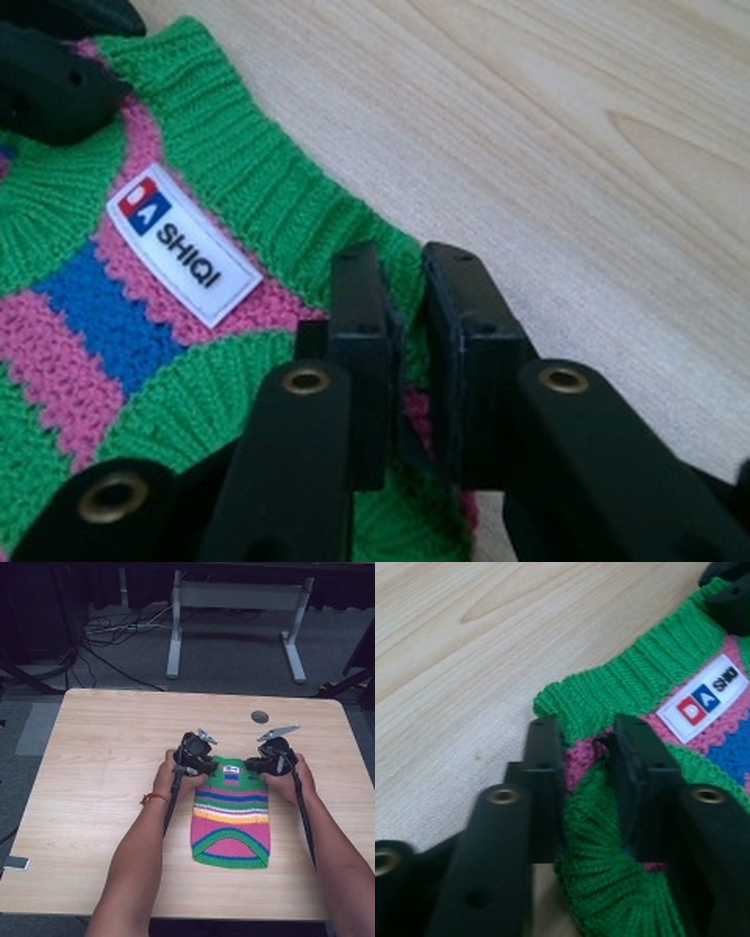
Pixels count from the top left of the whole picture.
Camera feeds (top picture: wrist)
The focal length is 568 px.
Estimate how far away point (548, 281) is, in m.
0.121
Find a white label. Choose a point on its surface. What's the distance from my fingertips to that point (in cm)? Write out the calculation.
Where the fingertips would meet: at (399, 281), depth ≈ 11.2 cm
White label: at (183, 245), depth ≈ 9.9 cm
Ahead = object depth - fingertip depth = 9.9 - 11.2 = -1.3 cm
Right of the fingertips ≈ -3.9 cm
Down from the fingertips ≈ -0.7 cm
Total distance = √(ahead² + right² + down²) = √((-1.3)² + (-3.9)² + (-0.7)²) = 4.2 cm
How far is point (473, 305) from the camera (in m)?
0.080
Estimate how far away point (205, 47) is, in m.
0.131
